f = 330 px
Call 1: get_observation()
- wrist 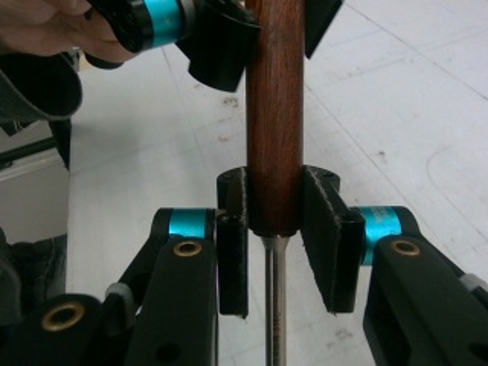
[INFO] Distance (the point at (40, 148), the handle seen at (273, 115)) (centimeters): 157.6
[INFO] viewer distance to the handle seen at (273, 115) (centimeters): 8.7
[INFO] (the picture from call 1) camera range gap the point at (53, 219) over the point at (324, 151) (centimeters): 86.5
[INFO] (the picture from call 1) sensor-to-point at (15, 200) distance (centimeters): 123.2
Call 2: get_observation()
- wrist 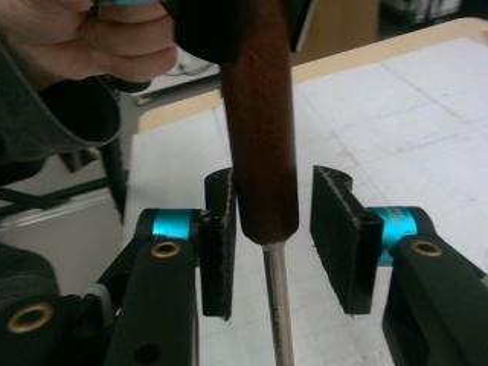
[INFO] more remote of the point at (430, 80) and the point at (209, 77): point at (209, 77)
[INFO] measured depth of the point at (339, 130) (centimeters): 38.8
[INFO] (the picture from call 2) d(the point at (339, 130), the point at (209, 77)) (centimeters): 182.8
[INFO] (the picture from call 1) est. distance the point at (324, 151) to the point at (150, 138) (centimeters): 16.9
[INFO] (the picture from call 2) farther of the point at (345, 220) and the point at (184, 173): point at (184, 173)
